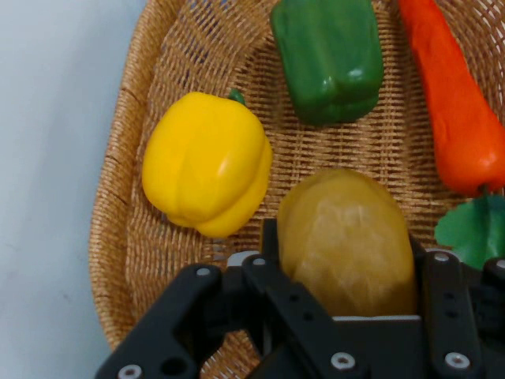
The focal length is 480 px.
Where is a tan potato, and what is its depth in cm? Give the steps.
Pixel: (346, 241)
Edges: (279, 245), (410, 240)
Size in pixels = sqrt((410 - 279)**2 + (245 - 240)**2) = 131 px
Physical size ~ 4.2 cm
Distance from the camera = focal length * physical size / size in pixels = 480 * 4.2 / 131 = 15.4 cm
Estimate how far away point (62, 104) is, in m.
0.377
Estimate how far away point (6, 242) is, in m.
0.345
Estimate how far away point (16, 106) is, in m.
0.379
